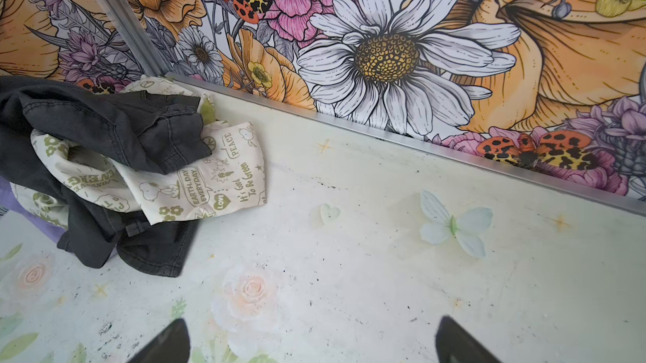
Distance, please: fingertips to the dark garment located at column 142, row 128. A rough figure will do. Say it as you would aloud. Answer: Four hundred twenty-one millimetres
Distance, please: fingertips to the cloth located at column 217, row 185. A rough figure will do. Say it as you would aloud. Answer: Three hundred seventy-seven millimetres
